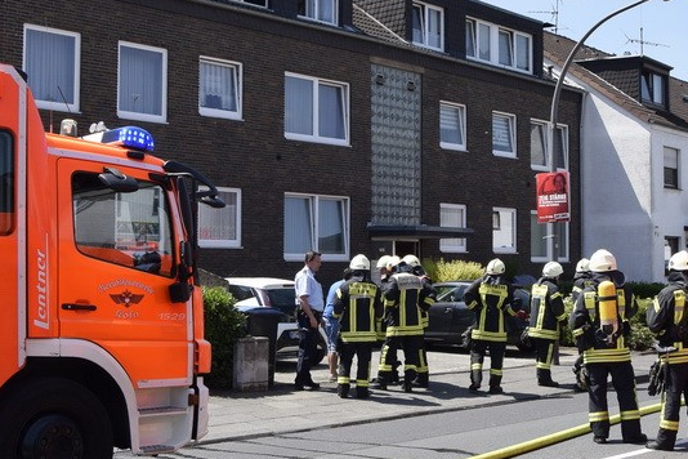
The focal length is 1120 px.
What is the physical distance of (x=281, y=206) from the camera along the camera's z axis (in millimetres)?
23673

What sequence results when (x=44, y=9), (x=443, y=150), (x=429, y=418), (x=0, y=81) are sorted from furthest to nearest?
(x=443, y=150) → (x=44, y=9) → (x=429, y=418) → (x=0, y=81)

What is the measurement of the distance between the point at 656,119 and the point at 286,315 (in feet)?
65.0

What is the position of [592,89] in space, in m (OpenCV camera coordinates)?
(7.58, -4.27, 33.72)

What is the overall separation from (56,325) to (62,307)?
13 cm

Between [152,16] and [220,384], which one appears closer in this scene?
[220,384]

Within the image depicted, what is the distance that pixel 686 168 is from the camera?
3528 cm

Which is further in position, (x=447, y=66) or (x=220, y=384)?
(x=447, y=66)

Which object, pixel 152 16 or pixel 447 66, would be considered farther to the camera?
pixel 447 66

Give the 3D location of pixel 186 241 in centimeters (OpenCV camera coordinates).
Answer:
(-113, 9, 808)

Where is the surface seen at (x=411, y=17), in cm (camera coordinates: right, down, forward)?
(172, -537, 2814)

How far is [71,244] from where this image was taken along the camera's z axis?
7481 mm

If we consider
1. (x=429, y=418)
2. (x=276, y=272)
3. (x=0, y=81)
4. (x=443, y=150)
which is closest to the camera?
(x=0, y=81)

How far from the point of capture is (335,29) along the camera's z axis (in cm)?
2510

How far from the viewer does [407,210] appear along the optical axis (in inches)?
1062

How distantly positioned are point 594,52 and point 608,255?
103 ft

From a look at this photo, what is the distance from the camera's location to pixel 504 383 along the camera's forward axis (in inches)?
639

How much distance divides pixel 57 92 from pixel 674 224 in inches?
838

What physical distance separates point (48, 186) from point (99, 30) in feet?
45.9

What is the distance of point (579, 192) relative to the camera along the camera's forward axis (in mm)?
33547

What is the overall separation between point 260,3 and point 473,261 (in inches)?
347

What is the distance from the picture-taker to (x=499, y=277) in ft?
50.1

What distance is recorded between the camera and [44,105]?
1960 cm
